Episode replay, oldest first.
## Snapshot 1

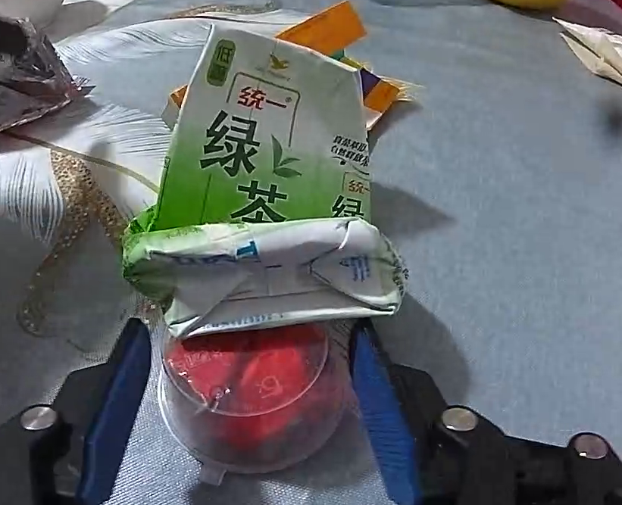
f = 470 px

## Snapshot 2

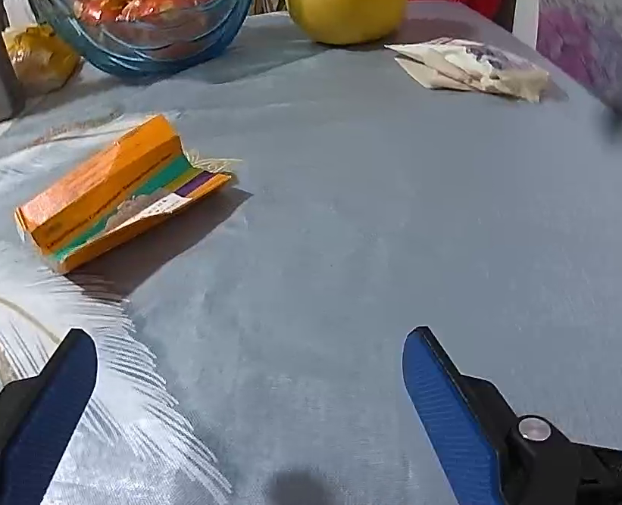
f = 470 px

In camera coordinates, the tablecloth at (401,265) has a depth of 0.20 metres.
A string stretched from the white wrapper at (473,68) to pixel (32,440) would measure 0.35 metres.
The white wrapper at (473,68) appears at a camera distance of 0.32 metres.
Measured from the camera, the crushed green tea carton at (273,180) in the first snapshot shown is 0.12 metres away.
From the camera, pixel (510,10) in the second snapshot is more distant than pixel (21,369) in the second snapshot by 0.50 metres.
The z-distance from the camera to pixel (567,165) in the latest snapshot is 0.24 metres.
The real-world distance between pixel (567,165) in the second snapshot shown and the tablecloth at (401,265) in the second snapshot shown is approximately 0.13 metres.
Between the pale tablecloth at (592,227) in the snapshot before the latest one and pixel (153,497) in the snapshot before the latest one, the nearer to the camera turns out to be pixel (153,497) in the snapshot before the latest one.
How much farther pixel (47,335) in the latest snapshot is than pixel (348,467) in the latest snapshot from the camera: 0.05 metres.
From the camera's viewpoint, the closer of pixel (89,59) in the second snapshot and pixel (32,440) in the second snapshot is pixel (32,440) in the second snapshot.
